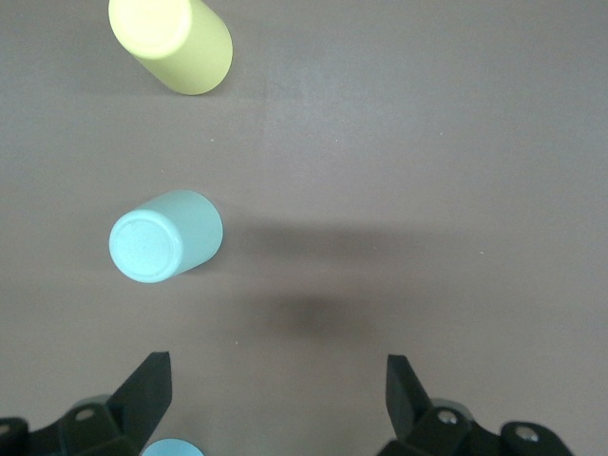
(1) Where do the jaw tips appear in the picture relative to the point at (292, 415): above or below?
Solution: above
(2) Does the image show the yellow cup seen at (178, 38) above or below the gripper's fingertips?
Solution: above
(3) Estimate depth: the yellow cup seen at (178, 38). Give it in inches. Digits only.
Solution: 9.7
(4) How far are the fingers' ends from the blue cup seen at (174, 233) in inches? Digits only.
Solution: 5.8
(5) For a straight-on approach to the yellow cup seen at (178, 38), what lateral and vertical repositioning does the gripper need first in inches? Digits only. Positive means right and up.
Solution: (-3.0, 7.0)
